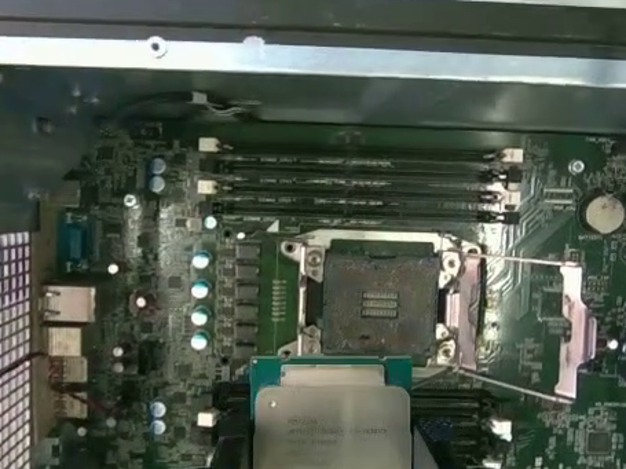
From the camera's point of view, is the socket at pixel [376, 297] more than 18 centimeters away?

yes

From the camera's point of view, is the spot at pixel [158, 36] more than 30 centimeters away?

no

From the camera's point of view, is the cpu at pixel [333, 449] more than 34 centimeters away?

no

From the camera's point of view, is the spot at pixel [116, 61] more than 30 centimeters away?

no

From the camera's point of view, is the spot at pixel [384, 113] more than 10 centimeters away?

yes

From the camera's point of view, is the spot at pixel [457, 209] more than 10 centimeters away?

yes

